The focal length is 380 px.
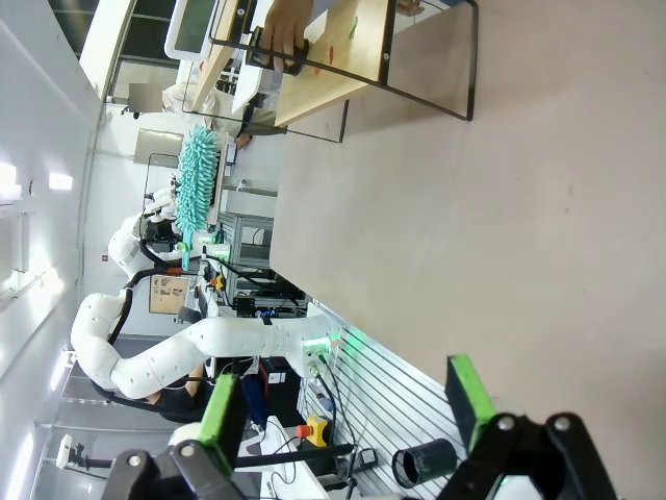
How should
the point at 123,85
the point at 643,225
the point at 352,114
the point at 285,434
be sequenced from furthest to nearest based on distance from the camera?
the point at 123,85 → the point at 285,434 → the point at 352,114 → the point at 643,225

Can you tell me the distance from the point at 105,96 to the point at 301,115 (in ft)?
18.37

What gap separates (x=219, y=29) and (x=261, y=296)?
2511 millimetres

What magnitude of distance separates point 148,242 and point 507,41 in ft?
3.44

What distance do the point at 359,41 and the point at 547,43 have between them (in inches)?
9.94

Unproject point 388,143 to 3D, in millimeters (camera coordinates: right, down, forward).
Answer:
(102, -213, 668)

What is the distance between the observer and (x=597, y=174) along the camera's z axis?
315 mm

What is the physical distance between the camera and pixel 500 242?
1.432ft

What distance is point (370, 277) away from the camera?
692mm

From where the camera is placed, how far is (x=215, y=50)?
0.40 meters

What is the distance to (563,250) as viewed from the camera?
0.35 metres

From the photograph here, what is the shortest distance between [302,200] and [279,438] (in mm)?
764

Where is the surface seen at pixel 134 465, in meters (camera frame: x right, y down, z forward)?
(-0.054, 0.056, 0.080)

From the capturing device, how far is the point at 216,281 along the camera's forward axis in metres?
2.52

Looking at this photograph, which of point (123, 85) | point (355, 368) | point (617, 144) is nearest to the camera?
point (617, 144)

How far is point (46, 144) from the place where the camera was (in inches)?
114.70

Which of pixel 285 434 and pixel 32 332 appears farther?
pixel 32 332

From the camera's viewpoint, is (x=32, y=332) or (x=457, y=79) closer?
(x=457, y=79)

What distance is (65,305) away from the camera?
4.11 m

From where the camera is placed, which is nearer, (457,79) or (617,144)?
(617,144)

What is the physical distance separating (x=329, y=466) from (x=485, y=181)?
36.89 inches

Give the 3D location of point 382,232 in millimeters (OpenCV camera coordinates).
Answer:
(88, -45, 670)

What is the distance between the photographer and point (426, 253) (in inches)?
22.04
